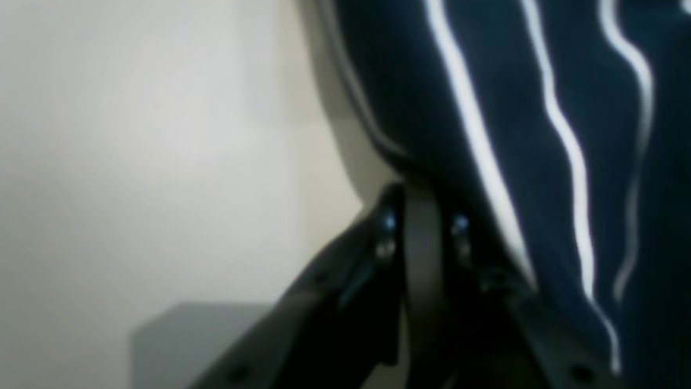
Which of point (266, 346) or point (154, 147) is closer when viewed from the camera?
point (266, 346)

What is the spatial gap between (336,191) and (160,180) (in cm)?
4.2

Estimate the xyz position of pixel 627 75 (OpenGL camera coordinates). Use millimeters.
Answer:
(81, 34, -114)

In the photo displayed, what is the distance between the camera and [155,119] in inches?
4.35

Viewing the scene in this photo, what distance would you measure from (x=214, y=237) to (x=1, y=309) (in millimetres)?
49

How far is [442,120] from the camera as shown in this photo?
0.335 feet

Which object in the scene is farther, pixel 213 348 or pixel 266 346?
pixel 213 348

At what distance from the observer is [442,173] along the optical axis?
0.102 metres

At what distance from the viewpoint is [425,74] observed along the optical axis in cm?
10.3

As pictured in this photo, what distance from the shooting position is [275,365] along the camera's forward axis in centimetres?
6.3

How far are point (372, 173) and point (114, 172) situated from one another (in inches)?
2.38

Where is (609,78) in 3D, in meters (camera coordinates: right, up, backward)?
(0.075, 0.033, -0.114)

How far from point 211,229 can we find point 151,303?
23mm

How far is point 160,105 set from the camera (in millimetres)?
110

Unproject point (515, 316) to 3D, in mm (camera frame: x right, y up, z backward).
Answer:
(30, -22, -71)

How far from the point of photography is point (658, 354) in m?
0.114

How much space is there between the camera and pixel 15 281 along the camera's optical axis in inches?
4.33

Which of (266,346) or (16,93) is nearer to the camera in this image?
(266,346)

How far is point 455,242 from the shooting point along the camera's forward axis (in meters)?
0.093

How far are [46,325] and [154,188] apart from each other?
0.135 feet

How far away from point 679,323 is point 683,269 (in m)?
0.017
